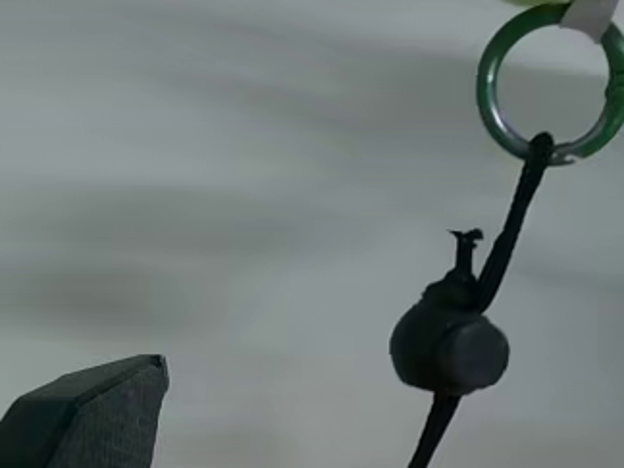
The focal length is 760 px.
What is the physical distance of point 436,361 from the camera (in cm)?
10.9

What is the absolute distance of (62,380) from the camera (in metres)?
0.09

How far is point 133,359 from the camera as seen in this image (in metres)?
0.10

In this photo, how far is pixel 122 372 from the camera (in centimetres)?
9.1

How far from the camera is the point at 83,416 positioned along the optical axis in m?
0.07

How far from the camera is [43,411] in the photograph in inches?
2.95

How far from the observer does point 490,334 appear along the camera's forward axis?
0.11 metres
